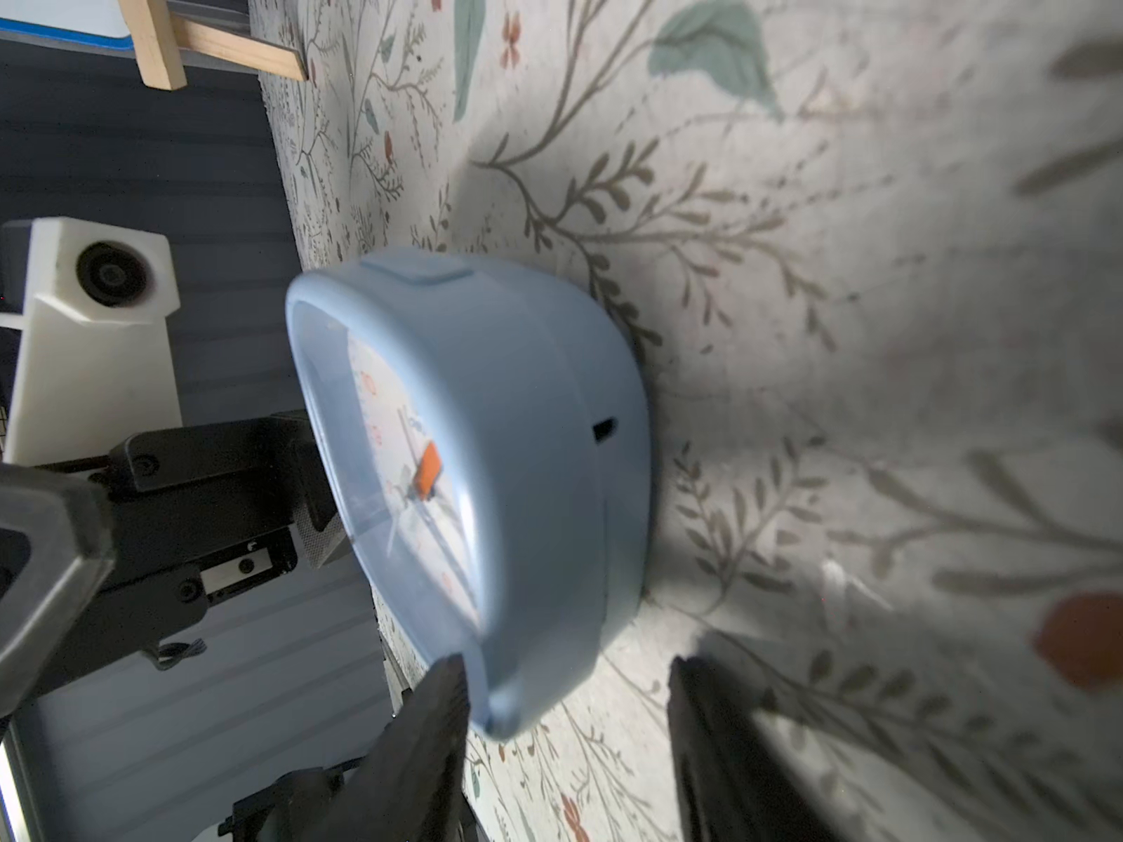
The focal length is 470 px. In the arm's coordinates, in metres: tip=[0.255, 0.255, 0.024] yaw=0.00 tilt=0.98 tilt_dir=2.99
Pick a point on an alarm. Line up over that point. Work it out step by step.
Alarm: pixel (471, 384)
Going straight down, the gripper lands at: (577, 681)
Error right in the picture ≈ -0.008 m
Error up in the picture ≈ 0.058 m
Picture right, in the arm's axes = (cos(yaw), sin(yaw)) = (cos(0.00), sin(0.00)) = (1.000, 0.000)
Picture up, in the arm's axes = (-sin(yaw), cos(yaw)) = (0.000, 1.000)
Move = error right × picture right + error up × picture up = -0.008 × (1.000, 0.000) + 0.058 × (0.000, 1.000) = (-0.008, 0.058) m
Target = tip + move = (0.255, 0.255) + (-0.008, 0.058) = (0.247, 0.313) m
Length of the move = √((-0.008)² + 0.058²) = 0.059 m
Lined up to begin with (within 0.02 m)? 0.059 ≥ 0.02, so no
